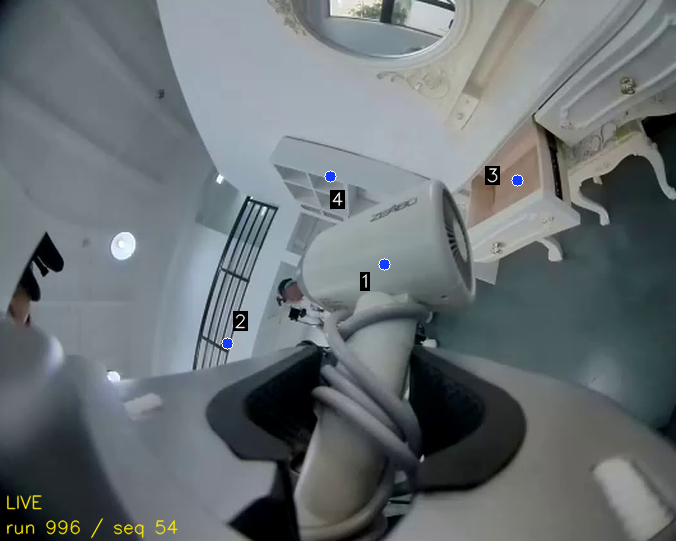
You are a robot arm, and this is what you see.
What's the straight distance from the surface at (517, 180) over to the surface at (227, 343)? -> Approximately 4.706 metres.
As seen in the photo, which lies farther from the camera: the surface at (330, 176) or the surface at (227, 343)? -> The surface at (227, 343).
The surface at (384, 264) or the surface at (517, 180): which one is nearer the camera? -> The surface at (384, 264).
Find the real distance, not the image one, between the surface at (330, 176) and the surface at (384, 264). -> Approximately 1.323 metres.
